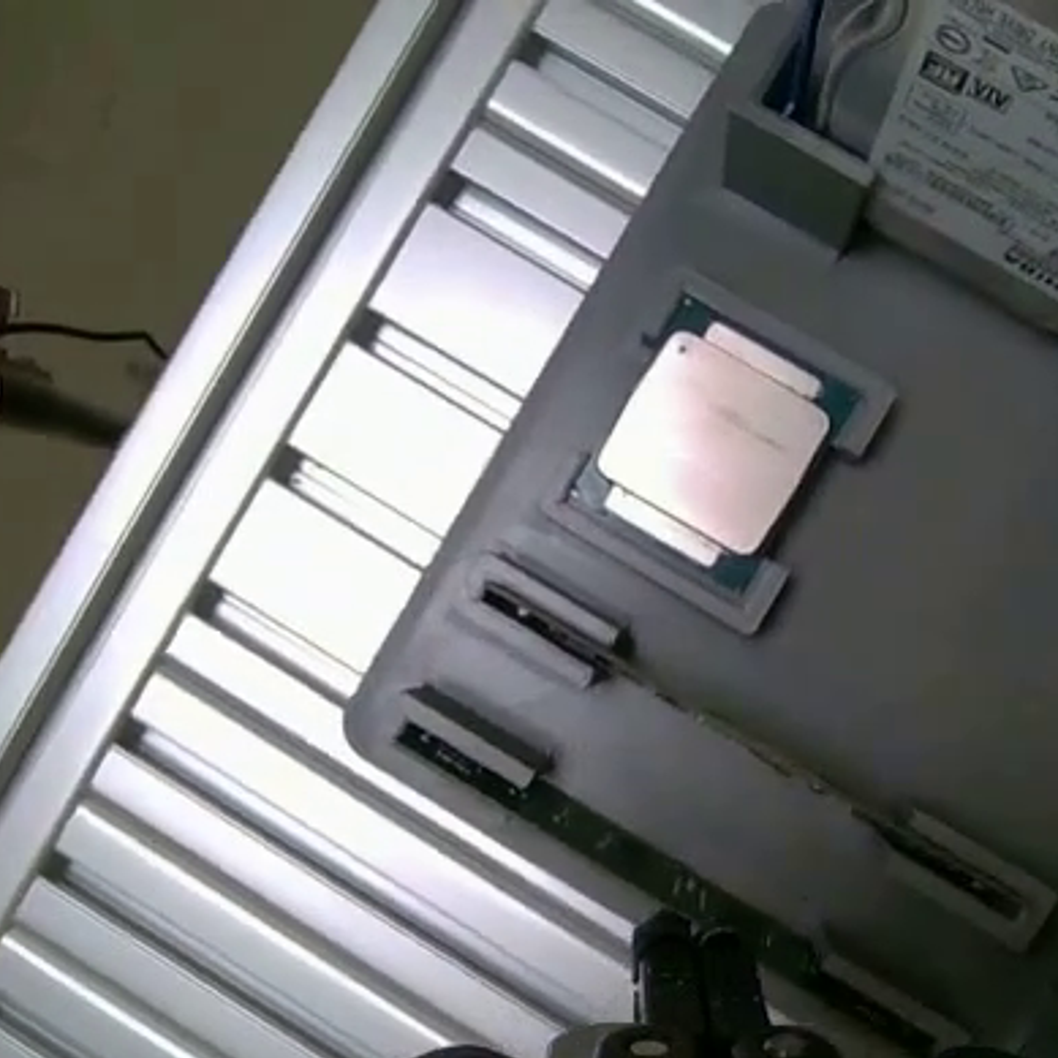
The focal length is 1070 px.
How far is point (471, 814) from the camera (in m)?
0.260
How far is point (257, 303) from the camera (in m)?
0.266
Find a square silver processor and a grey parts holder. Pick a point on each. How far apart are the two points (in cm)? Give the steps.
Square silver processor: at (711, 441), depth ~ 23.7 cm
Grey parts holder: at (760, 773), depth ~ 25.1 cm
Gap across the image ~ 7.6 cm
Depth gap = 25.1 - 23.7 = 1.4 cm
Distance = sqrt(gap across the image**2 + depth gap**2) = sqrt(7.6**2 + 1.4**2) = 7.7 cm
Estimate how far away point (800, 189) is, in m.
0.229
